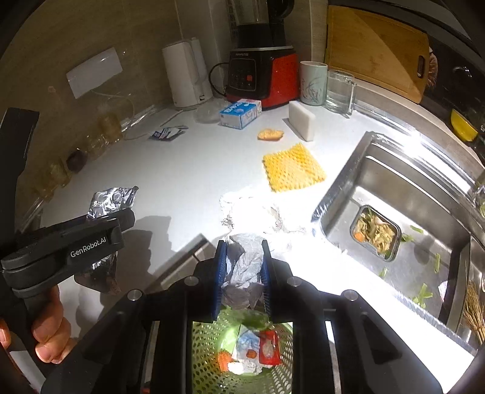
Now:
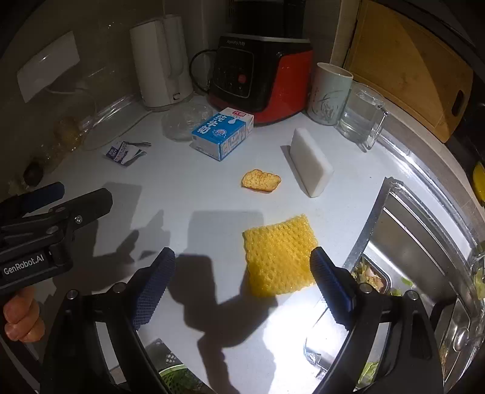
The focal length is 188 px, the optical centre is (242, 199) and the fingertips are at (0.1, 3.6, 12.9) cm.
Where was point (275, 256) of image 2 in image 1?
[286, 167]
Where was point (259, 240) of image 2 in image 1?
[273, 159]
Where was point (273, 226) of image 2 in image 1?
[282, 152]
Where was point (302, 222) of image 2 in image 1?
[301, 147]
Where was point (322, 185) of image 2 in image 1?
[311, 130]
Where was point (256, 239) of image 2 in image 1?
[271, 159]
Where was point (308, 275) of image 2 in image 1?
[311, 175]
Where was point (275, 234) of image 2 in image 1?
[283, 155]
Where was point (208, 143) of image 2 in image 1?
[232, 117]
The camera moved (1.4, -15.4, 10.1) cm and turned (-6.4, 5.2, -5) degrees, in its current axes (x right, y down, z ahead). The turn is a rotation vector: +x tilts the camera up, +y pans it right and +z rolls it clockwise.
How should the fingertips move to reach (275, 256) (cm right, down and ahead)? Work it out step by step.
Match in image 1: (286, 167)
Lens distortion: small
Without the rotation = (286, 167) rotated by (6.4, -5.2, 5) degrees = (273, 149)
Shift in y = 149 − 256 = -107 px
Pixels from centre = 149 − 199 = -50 px
Depth = (focal length × move down − pixels from centre × move ahead) / shift = (188 × (-15.4) − (-50) × 10.1) / (-107) = (-2895.2 − (-505)) / (-107) = -2390.2 / (-107) = 22.3 cm
Right of the camera ≈ 4.1 cm
Down from the camera ≈ 7.2 cm
Offset = (right, down, depth) − fingertips = (4.1, 7.2, 22.3) − (0.1, 3.6, 12.9) = (4.0, 3.6, 9.4) cm
Between the fingers? no
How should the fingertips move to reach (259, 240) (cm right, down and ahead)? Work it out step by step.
Match in image 1: (273, 159)
Lens distortion: small
Without the rotation = (273, 159) rotated by (6.4, -5.2, 5) degrees = (261, 139)
Shift in y = 139 − 240 = -101 px
Pixels from centre = 139 − 199 = -60 px
Depth = (focal length × move down − pixels from centre × move ahead) / shift = (188 × (-15.4) − (-60) × 10.1) / (-101) = (-2895.2 − (-606)) / (-101) = -2289.2 / (-101) = 22.7 cm
Right of the camera ≈ 2.2 cm
Down from the camera ≈ 5.1 cm
Offset = (right, down, depth) − fingertips = (2.2, 5.1, 22.7) − (0.1, 3.6, 12.9) = (2.1, 1.5, 9.8) cm
Between the fingers? no
